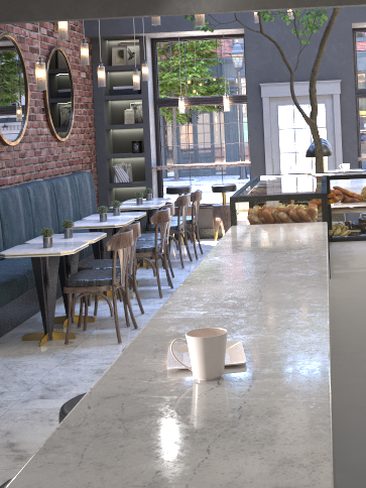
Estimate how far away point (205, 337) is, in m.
1.95
